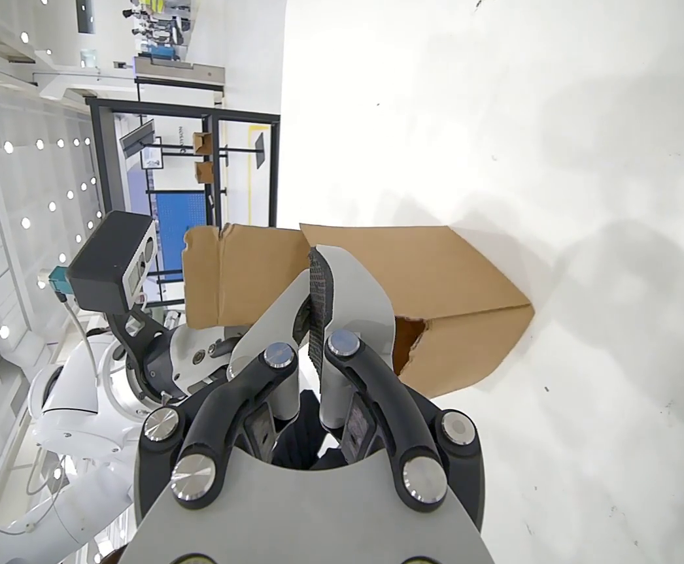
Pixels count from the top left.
**Which is at a greater distance from the camera, the spot at pixel [265, 328] or the spot at pixel [290, 56]?**
the spot at pixel [290, 56]

**What's the straight distance from the spot at pixel [290, 56] over to the spot at pixel [352, 79]? (Unit: meters)**
about 0.195 meters

**Distance of the spot at pixel [265, 328] relative to the spot at pixel [560, 253]? (Unit: meters)**
about 0.158 meters

**depth from camera for the spot at pixel [560, 253]
(Unit: meters)**
about 0.167 meters

**Straight-line distance, the spot at pixel [189, 91] to the spot at pixel [101, 350]? (Unit: meters)**
about 4.173 meters

